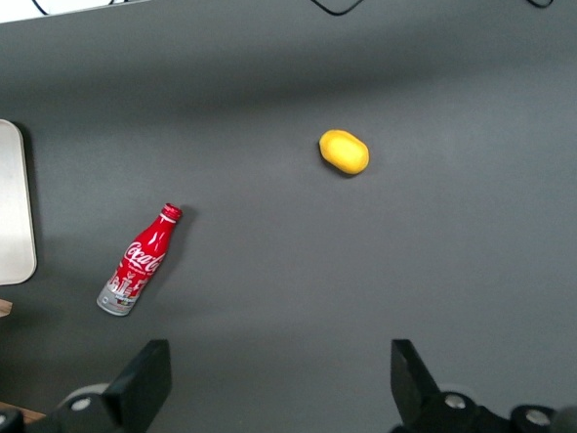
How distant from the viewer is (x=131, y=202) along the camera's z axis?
0.618 meters

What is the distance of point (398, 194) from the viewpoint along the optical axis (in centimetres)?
60.2

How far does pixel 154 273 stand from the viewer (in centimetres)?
61.9

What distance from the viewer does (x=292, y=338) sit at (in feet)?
2.020

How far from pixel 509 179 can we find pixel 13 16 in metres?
0.841

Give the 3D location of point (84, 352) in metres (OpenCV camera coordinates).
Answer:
(-0.339, 0.226, 0.631)

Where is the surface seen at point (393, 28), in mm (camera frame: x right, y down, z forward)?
(168, -300, 593)

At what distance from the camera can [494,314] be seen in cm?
60.4

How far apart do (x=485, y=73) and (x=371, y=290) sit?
1.296ft

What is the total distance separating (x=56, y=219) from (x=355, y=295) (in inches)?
19.93

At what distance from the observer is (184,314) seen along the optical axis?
620 millimetres

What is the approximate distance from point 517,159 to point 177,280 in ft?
1.926

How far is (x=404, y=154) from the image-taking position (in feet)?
1.967

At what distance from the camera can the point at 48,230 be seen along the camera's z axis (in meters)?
0.625

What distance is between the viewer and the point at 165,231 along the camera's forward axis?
0.580m

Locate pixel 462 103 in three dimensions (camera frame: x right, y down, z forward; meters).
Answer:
(0.279, -0.182, 0.594)

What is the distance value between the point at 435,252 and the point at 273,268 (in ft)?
0.868

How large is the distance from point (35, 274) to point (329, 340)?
497mm
